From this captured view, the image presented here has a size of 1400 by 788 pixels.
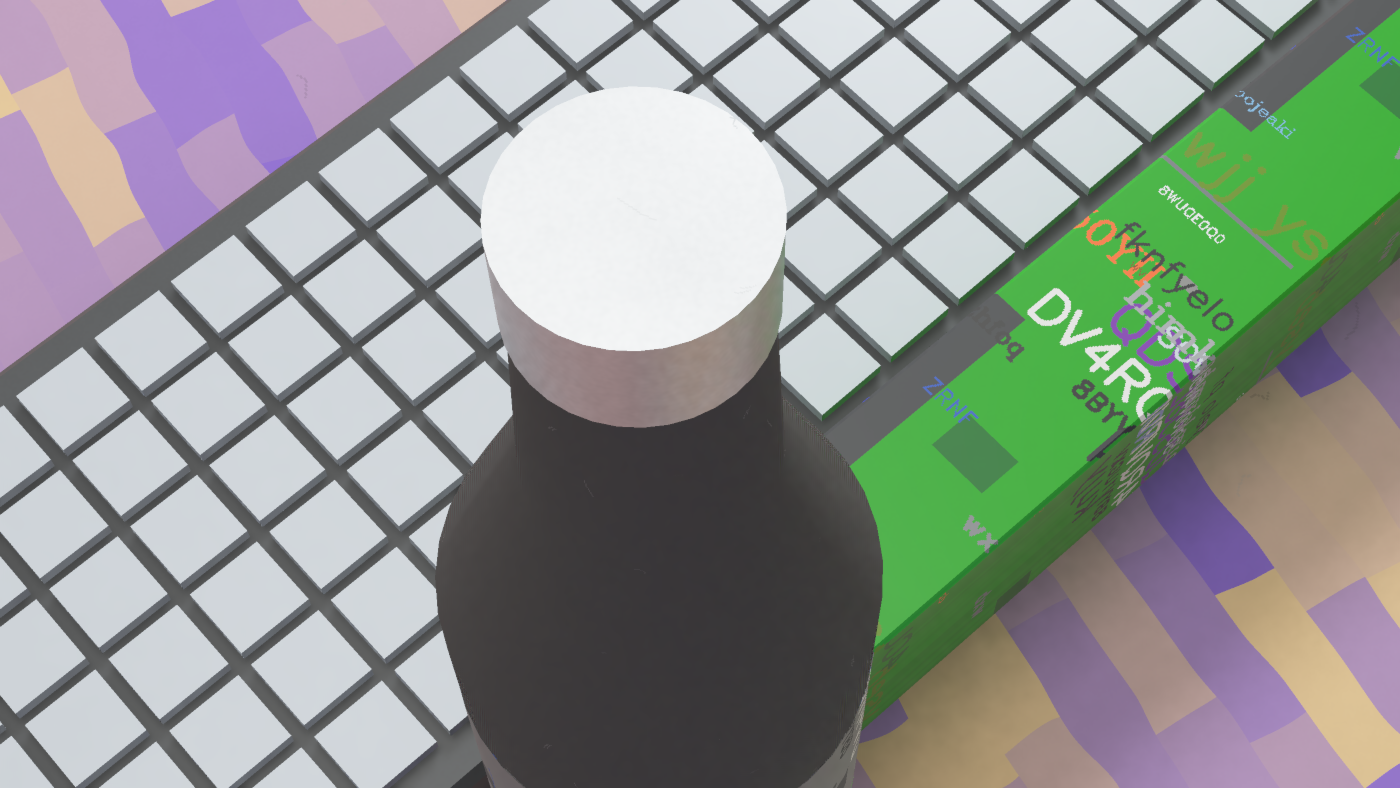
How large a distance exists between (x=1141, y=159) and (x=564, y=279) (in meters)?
0.282

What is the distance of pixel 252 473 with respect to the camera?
45.1 cm

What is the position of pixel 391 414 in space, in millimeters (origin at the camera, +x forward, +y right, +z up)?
(456, -61, -4)

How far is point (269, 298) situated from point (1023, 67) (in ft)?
0.539

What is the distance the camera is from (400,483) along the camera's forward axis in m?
0.449

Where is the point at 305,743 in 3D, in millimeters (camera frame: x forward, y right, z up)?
(430, -73, -65)

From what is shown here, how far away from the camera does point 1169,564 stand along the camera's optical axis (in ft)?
1.504

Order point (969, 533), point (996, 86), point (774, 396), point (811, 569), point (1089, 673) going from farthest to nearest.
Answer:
point (996, 86)
point (1089, 673)
point (969, 533)
point (811, 569)
point (774, 396)

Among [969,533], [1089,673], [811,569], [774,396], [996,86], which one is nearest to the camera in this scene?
[774,396]

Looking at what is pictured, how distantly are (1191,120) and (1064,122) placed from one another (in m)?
0.027

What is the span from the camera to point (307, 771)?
0.424 metres

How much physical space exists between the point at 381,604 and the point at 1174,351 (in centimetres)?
15.6

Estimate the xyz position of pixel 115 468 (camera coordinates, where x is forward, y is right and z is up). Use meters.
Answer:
(0.451, -0.114, -0.014)

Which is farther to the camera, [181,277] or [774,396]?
[181,277]

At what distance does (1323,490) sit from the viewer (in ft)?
1.526

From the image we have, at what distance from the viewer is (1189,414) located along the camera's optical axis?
449mm

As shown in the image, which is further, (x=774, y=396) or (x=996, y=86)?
(x=996, y=86)

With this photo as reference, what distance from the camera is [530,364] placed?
23.3 cm

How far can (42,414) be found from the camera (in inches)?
17.98

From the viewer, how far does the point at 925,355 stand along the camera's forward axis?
1.409 feet

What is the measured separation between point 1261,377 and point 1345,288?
2.4 cm

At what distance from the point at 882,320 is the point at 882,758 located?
0.087 metres
